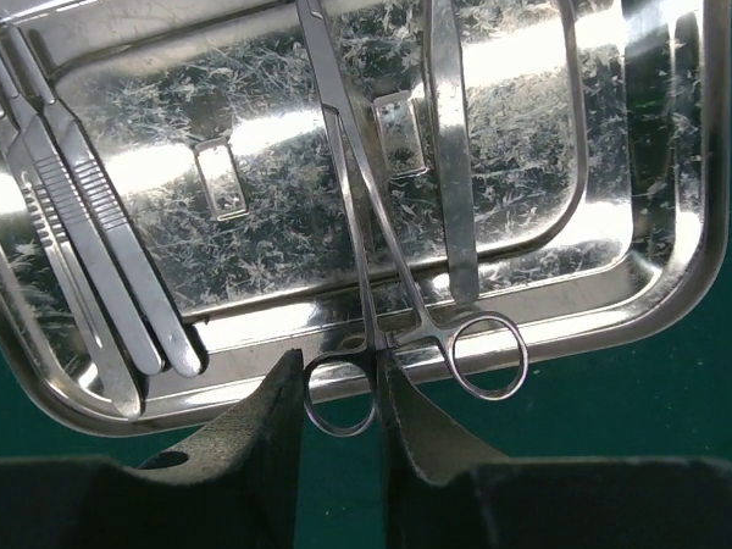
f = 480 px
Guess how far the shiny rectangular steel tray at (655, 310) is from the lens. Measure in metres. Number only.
0.163
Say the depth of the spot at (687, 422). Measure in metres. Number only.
0.179
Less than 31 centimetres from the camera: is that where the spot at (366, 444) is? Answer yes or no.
yes
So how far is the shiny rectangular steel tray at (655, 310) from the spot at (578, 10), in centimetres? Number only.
10.1
